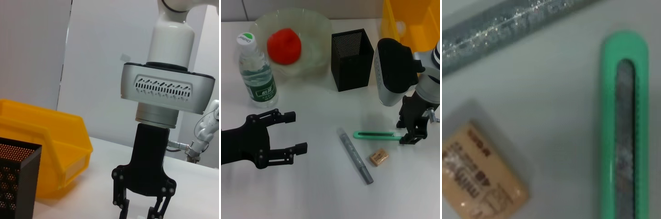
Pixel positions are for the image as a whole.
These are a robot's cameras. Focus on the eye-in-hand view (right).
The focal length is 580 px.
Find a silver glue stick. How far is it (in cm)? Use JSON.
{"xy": [473, 44], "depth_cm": 19.0}
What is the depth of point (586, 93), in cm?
19.8
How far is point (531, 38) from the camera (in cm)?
20.0
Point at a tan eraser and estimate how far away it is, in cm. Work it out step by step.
Position in the image: (473, 183)
Edges: (443, 139), (507, 218)
Span in pixels = sqrt((507 - 443)^2 + (218 - 139)^2) = 102 px
Actual span: about 3.2 cm
Depth = focal length * actual span / span in pixels = 580 * 3.2 / 102 = 18.2 cm
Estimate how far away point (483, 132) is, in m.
0.196
